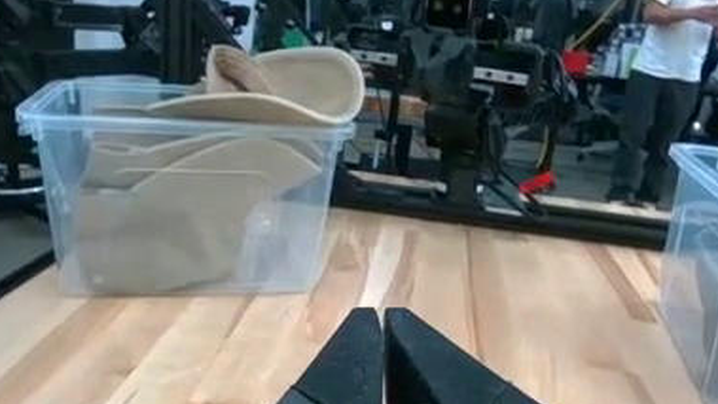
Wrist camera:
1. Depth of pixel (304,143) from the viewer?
I'd estimate 47.4 cm.
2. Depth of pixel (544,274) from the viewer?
I'd estimate 64.0 cm.
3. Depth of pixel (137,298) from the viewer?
I'd estimate 49.6 cm.
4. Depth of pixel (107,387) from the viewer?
I'd estimate 37.9 cm.
